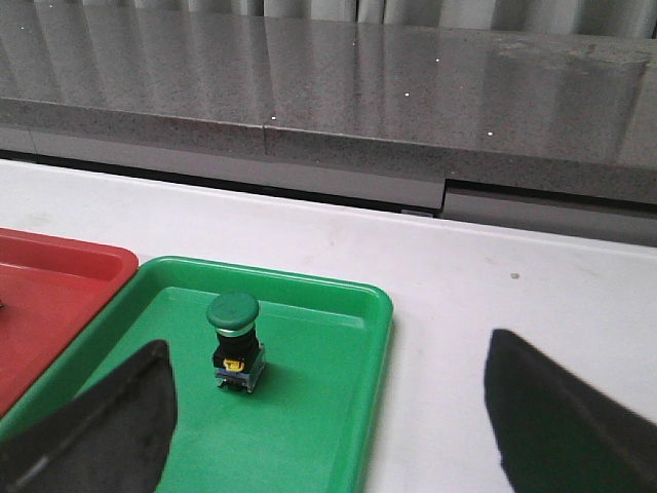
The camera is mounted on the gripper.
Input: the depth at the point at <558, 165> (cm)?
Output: approximately 53.2cm
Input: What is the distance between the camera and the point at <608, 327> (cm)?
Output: approximately 45.9cm
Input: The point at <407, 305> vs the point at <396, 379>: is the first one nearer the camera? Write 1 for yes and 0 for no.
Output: 0
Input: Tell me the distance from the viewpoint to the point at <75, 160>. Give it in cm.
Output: approximately 76.3cm
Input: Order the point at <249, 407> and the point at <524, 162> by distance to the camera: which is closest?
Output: the point at <249, 407>
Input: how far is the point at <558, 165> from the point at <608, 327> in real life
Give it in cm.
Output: approximately 17.3cm
